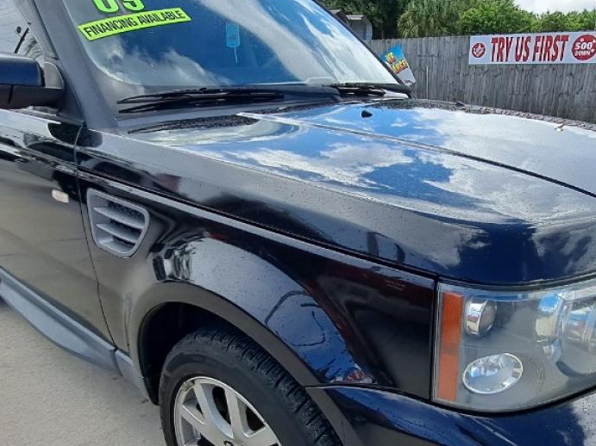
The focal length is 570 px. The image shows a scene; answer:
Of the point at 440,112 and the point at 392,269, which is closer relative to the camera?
the point at 392,269

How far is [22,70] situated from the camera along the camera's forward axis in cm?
181

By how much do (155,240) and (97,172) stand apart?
0.35 metres

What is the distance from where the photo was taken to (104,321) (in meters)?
2.02

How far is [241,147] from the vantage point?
157 cm

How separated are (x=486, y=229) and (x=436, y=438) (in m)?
0.43

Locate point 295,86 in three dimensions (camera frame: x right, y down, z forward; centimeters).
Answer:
(-1, -52, 228)

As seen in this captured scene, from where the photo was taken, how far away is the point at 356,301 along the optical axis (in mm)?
1174

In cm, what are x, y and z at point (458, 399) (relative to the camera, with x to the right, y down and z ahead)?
(32, 35, 109)

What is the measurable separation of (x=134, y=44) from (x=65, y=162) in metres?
0.47

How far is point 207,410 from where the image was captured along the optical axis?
1623 mm

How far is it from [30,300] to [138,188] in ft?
4.24

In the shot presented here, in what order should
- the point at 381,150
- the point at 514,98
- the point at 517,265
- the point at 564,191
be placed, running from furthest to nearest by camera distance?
the point at 514,98 → the point at 381,150 → the point at 564,191 → the point at 517,265

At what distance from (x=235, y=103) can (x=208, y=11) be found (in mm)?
495

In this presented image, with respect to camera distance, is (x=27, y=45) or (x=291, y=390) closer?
(x=291, y=390)

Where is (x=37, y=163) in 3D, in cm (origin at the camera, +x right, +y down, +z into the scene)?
(-93, -21, 211)

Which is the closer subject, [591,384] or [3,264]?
[591,384]

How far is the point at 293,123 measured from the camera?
6.03ft

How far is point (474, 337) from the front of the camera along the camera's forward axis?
3.50 feet

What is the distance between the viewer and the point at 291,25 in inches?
104

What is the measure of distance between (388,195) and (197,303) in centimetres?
61

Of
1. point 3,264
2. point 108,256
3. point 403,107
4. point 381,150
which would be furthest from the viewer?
point 3,264

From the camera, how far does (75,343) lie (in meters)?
2.24
